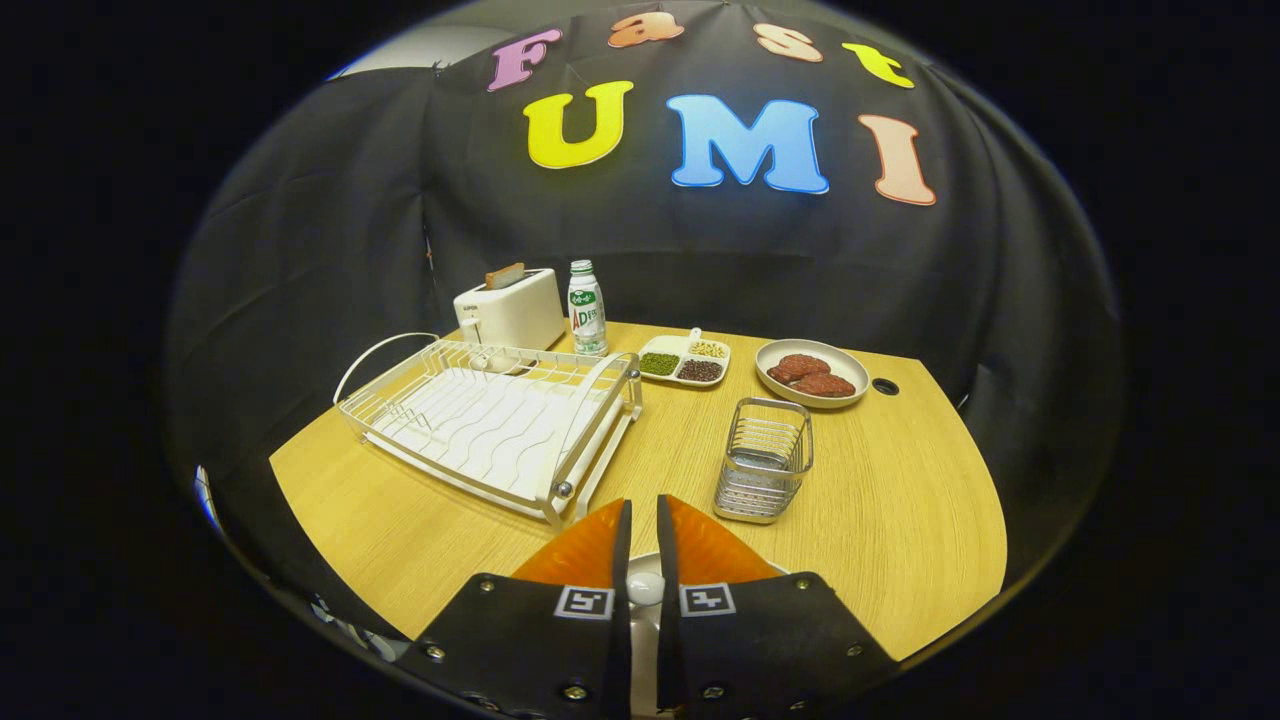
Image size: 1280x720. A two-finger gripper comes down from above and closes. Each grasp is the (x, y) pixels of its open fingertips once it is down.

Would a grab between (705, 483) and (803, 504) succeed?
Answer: No

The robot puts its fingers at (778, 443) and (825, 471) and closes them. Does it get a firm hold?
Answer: Yes

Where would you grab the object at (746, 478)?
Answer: [[715, 466], [806, 477]]

